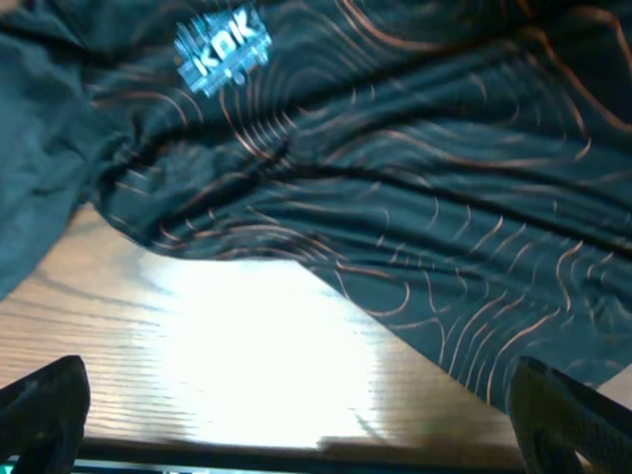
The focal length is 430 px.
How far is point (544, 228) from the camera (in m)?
0.32
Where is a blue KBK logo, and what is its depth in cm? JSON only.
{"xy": [223, 44], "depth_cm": 30.7}
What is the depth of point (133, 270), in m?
0.35
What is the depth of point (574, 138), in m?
0.31
